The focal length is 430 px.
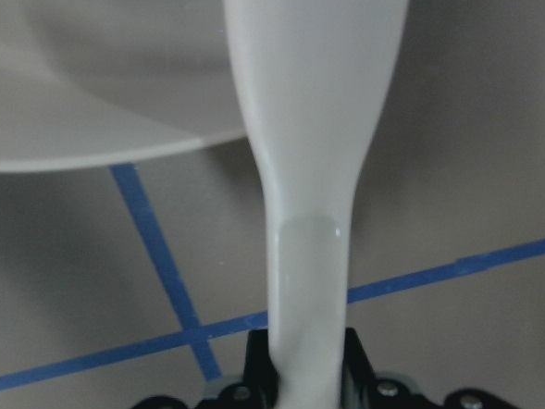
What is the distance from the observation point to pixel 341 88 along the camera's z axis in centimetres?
10.3

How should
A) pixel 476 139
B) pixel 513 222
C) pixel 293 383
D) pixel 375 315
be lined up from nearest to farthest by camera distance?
pixel 293 383 → pixel 476 139 → pixel 513 222 → pixel 375 315

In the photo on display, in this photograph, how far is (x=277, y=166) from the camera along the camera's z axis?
109mm

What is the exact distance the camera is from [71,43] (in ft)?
0.510

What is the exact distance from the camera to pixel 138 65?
142 mm

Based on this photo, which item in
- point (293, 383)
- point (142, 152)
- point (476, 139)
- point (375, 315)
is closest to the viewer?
point (293, 383)

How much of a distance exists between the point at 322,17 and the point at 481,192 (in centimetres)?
14.0

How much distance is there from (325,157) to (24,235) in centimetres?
15.2

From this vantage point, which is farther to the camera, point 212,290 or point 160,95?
point 212,290

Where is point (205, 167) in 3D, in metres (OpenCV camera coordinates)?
(-0.028, -0.016, 0.183)

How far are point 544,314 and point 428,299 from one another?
0.234 feet

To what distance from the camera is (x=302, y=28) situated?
9.7 centimetres

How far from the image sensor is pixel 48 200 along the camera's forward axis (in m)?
0.184

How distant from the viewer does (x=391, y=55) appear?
10.7 cm

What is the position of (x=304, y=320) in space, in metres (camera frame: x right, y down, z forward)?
(0.009, 0.033, 0.124)

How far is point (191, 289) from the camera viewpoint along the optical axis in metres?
0.213

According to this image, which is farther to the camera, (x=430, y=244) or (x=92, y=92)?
(x=430, y=244)

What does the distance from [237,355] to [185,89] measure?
0.499ft

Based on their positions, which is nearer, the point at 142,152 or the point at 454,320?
the point at 142,152

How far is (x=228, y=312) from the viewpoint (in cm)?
22.1

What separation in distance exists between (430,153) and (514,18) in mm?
60

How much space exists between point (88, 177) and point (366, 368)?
0.133 m

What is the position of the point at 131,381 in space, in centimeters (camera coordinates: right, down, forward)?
(-7.8, 9.9, 23.9)
